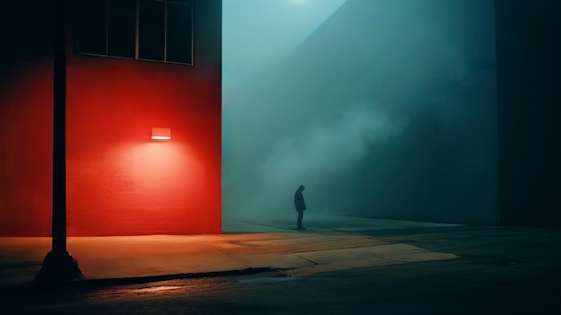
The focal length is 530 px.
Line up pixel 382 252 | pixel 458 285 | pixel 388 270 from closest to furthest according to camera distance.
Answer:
1. pixel 458 285
2. pixel 388 270
3. pixel 382 252

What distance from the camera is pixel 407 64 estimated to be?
21891mm

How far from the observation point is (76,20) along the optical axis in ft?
41.5

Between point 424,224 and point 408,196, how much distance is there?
323cm

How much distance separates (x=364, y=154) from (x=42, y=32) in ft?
51.8

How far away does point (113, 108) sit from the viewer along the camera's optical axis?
12727mm

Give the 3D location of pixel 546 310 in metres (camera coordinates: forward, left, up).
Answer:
(5.35, -2.67, -1.54)

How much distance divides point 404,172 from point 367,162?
9.21 feet

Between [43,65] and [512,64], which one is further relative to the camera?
[512,64]

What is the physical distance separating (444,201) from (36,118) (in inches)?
546

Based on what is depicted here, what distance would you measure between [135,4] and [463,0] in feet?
38.0

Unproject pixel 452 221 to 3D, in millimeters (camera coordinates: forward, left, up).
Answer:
(18922, -6092, -2259)

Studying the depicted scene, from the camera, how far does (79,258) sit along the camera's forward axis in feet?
30.1

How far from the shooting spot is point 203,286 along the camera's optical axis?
741 cm

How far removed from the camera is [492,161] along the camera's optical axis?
57.2 feet

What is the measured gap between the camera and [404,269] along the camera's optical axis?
8.51 m

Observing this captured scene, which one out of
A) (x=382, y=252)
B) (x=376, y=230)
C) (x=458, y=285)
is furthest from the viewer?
(x=376, y=230)

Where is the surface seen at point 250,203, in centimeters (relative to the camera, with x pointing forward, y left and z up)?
(3347, 189, -287)

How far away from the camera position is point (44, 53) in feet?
40.1

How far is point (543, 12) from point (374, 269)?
12758mm

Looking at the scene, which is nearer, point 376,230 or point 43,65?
point 43,65

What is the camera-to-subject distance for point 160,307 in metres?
5.96

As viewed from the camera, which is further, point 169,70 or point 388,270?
point 169,70
